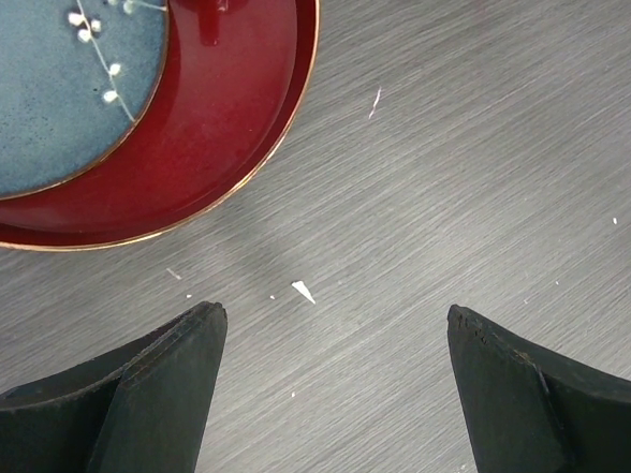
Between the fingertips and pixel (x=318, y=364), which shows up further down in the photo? pixel (x=318, y=364)
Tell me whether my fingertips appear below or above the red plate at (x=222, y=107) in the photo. below
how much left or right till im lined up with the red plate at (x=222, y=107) 8 cm left
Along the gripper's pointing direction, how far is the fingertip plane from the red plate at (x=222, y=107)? about 17 cm
